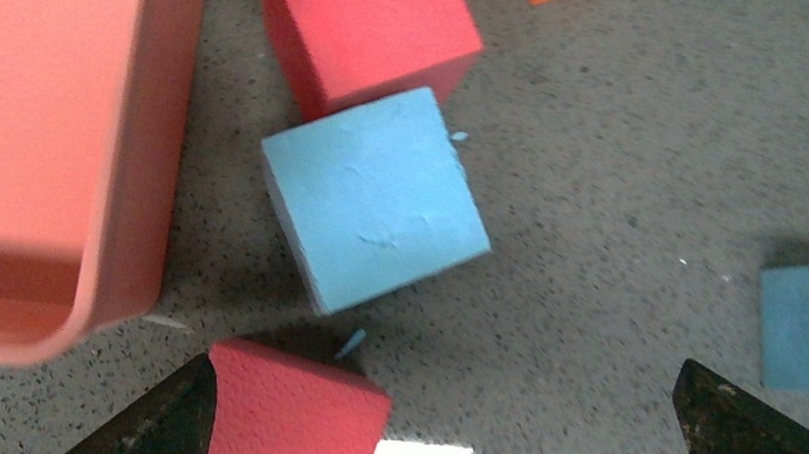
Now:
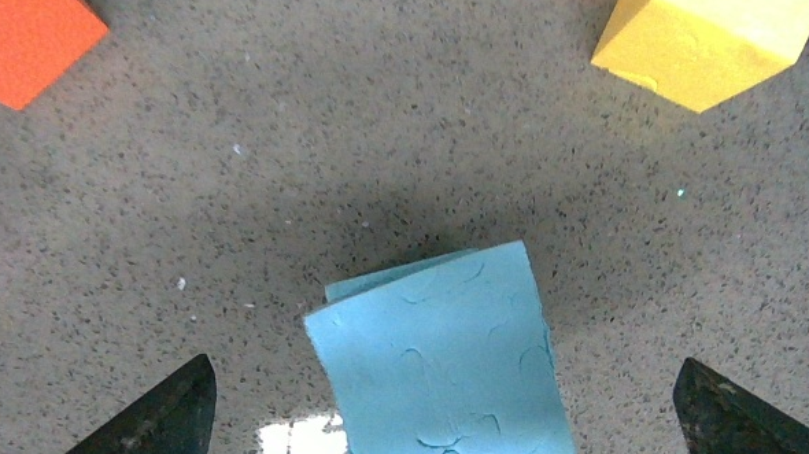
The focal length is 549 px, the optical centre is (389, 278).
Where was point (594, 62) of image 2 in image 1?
out of view
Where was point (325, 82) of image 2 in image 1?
[787, 93]
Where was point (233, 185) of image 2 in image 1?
[696, 151]
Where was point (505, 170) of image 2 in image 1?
out of view
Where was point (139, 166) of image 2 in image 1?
[622, 100]
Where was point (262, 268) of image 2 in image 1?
[704, 234]
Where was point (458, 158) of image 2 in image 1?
out of view
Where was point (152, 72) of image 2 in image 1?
[653, 22]
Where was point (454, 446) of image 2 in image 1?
moved
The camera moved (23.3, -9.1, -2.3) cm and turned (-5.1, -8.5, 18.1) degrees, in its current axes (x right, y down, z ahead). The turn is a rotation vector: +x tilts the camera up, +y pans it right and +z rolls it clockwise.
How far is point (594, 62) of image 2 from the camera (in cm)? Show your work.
Match in image 1: out of view, so can't triangulate
Estimated depth ≈ 26.2 cm
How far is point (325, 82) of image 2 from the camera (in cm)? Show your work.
Match in image 1: (787, 93)
Lens distortion: small
With the camera's turn undone = (787, 93) rotated by (5.1, 8.5, -18.1) degrees = (846, -142)
Disparity in x = 846 - 325 = 521 px
Pixels from centre = 846 - 389 = 457 px
Depth = (focal length × move right - pixels from centre × move ahead) / disparity = (549 × 23.3 - 457 × (-2.3)) / 521 = (12791.7 - (-1051.1)) / 521 = 13842.8 / 521 = 26.6 cm
